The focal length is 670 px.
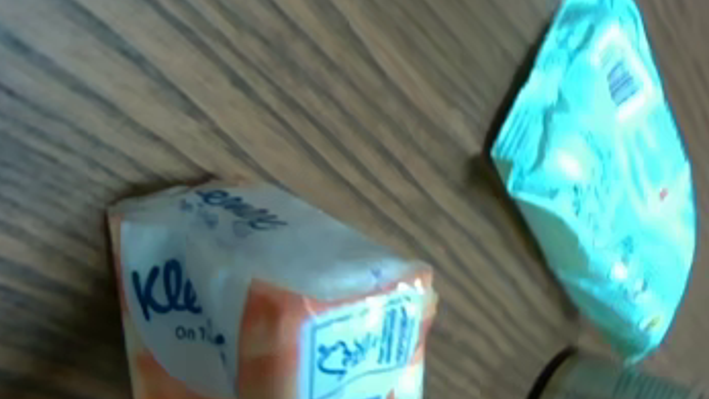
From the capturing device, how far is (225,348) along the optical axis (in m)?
0.084

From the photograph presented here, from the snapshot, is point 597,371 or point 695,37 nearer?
point 597,371

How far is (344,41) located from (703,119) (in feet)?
0.869

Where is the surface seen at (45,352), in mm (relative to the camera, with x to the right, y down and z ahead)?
(-50, 25, 106)

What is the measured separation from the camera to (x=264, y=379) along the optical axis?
78mm

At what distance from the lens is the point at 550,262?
0.716 ft

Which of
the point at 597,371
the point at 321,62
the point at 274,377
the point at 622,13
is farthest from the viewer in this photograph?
the point at 597,371

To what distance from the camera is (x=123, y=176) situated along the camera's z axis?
0.111 m

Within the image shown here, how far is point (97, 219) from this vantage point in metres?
0.109

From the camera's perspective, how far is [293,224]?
0.097 metres

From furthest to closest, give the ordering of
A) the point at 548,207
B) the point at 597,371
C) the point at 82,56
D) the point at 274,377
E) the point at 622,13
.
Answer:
the point at 597,371 > the point at 622,13 > the point at 548,207 > the point at 82,56 > the point at 274,377

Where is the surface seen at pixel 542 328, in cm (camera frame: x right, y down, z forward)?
(6.9, 4.8, 24.4)

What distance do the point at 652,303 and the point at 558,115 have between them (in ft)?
0.282

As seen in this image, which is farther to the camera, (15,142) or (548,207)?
(548,207)

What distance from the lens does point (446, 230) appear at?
0.185m

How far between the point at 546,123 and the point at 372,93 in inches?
2.44

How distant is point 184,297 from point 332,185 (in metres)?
0.061

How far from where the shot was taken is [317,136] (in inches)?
5.58

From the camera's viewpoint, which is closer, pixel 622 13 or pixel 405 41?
pixel 405 41

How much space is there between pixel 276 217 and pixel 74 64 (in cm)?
3.9

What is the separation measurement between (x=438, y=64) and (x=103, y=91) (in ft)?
0.291

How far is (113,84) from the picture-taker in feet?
0.349

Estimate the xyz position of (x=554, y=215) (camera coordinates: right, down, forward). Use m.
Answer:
(0.056, 0.005, 0.185)
